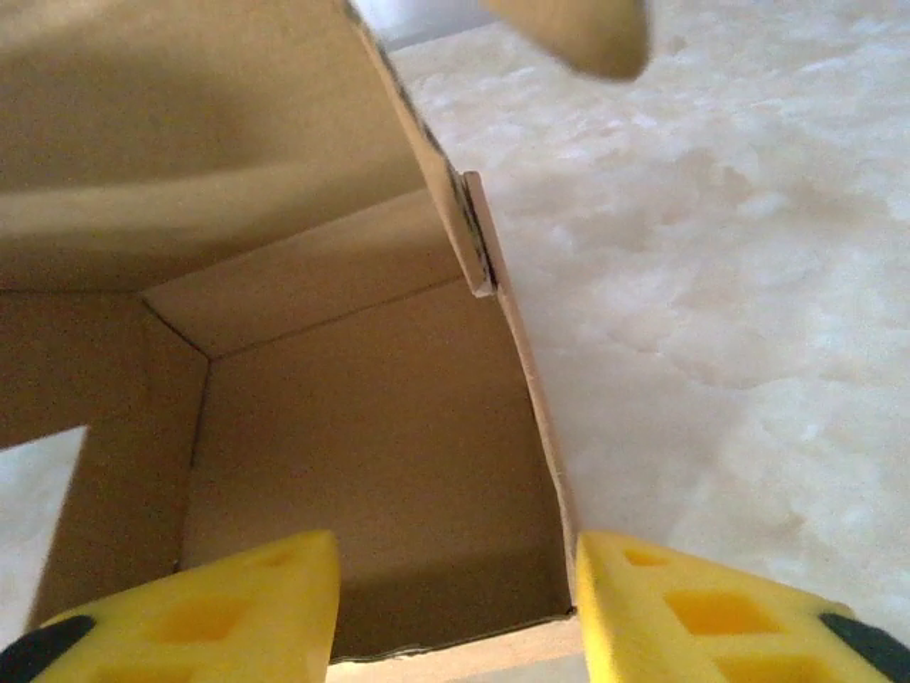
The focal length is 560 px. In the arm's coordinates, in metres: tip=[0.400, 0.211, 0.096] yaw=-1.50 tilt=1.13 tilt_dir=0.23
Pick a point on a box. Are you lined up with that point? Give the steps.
Box: at (253, 269)
Spot straight below the gripper: (553, 645)
Offset right in the picture ≈ -0.090 m
Offset up in the picture ≈ 0.126 m
Picture right, in the arm's axes = (cos(yaw), sin(yaw)) = (cos(-1.50), sin(-1.50)) = (0.071, -0.997)
Picture up, in the arm's axes = (-sin(yaw), cos(yaw)) = (0.997, 0.071)
Move = offset right × picture right + offset up × picture up = -0.090 × (0.071, -0.997) + 0.126 × (0.997, 0.071) = (0.119, 0.099) m
Goal = tip + move = (0.400, 0.211) + (0.119, 0.099) = (0.519, 0.310) m
Distance to move = √(0.119² + 0.099²) = 0.155 m
Lined up (within 0.02 m)? 0.155 ≥ 0.02, so no
